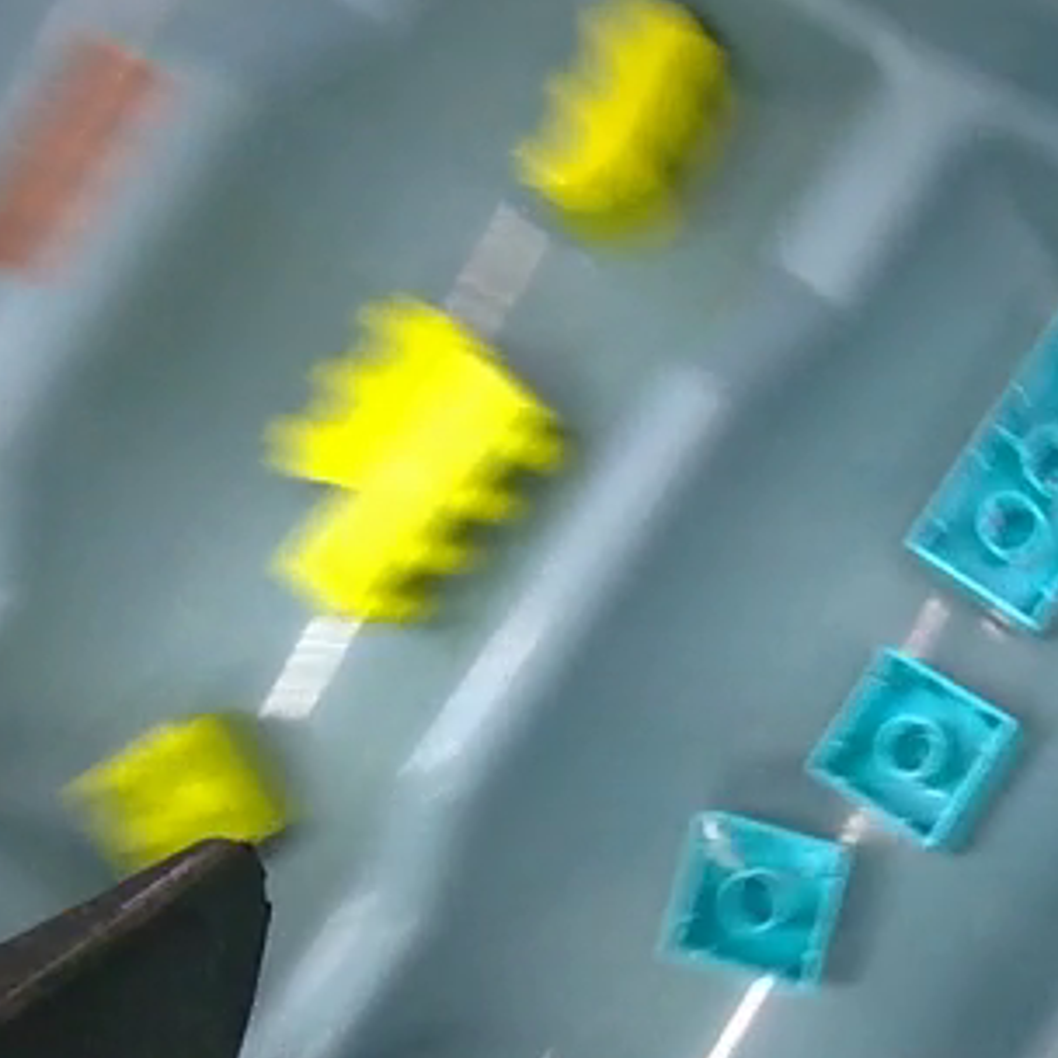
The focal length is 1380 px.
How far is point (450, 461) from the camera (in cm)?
29.2
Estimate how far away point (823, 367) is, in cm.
27.3
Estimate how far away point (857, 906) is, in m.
0.303
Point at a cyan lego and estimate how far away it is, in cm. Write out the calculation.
Location: (920, 746)
Opposite edges: (846, 706), (989, 792)
Size in the image = sqrt((989 - 846)**2 + (792 - 706)**2) = 167 px
Real size ~ 3.5 cm
Depth = focal length * real size / size in the image = 1380 * 3.5 / 167 = 28.9 cm
